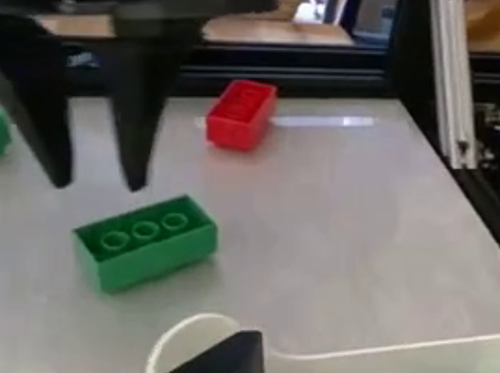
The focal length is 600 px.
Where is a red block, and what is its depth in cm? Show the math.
Position in the image: (236, 121)
Edges: (212, 108), (268, 122)
Size in pixels = sqrt((268 - 212)^2 + (122 - 108)^2) = 58 px
Physical size: about 4.1 cm
Depth = focal length * physical size / size in pixels = 600 * 4.1 / 58 = 42.4 cm
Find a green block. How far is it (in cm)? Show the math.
Position in the image: (153, 240)
Edges: (83, 265), (213, 221)
Size in pixels = sqrt((213 - 83)^2 + (265 - 221)^2) = 137 px
Physical size: about 6.9 cm
Depth = focal length * physical size / size in pixels = 600 * 6.9 / 137 = 30.2 cm
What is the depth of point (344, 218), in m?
0.380
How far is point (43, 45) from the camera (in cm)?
28.0
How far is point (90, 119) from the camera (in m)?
0.429
